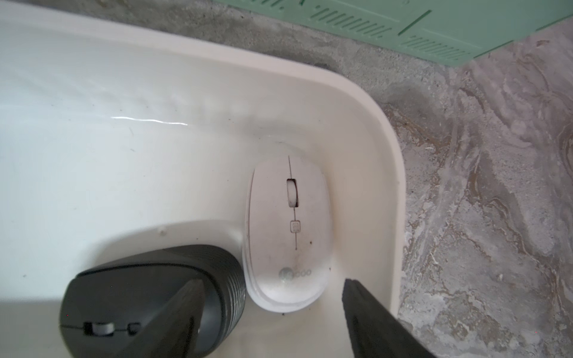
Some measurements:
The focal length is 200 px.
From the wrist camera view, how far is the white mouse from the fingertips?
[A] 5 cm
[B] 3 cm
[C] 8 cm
B
